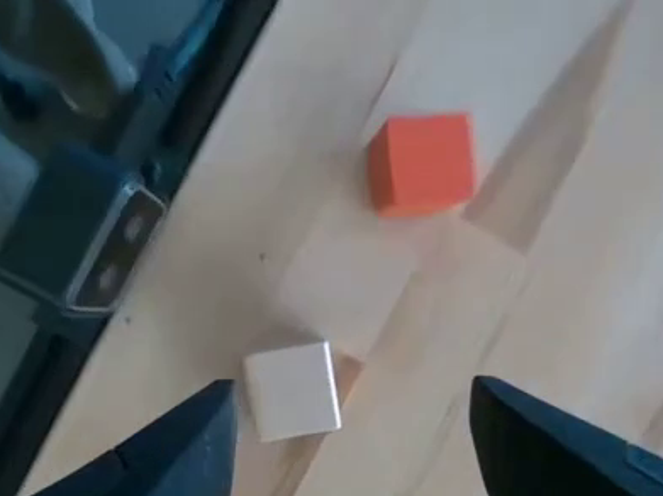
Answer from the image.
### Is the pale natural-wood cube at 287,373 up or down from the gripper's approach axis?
Shift down.

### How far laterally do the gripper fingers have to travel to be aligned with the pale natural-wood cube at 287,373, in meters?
That's 0.017 meters to the left.

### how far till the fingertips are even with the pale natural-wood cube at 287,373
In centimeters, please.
I'd say 7.1 centimeters.

